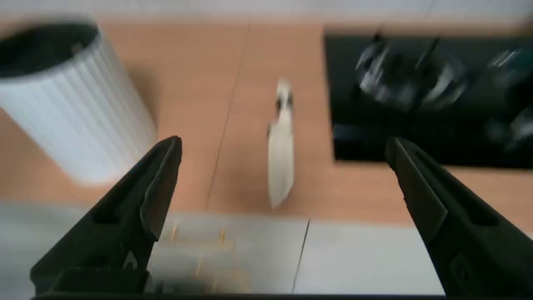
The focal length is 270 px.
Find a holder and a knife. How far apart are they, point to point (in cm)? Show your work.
Holder: pixel (71, 105), depth ≈ 32.4 cm
Knife: pixel (281, 150), depth ≈ 46.8 cm
Difference in the image plane ≈ 26.6 cm
Depth difference = 46.8 - 32.4 = 14.4 cm
Total distance = √(difference in the image plane² + depth difference²) = √(26.6² + 14.4²) = 30.2 cm
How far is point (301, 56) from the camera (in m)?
0.661
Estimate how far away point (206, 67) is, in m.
0.638
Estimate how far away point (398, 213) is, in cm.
40.4
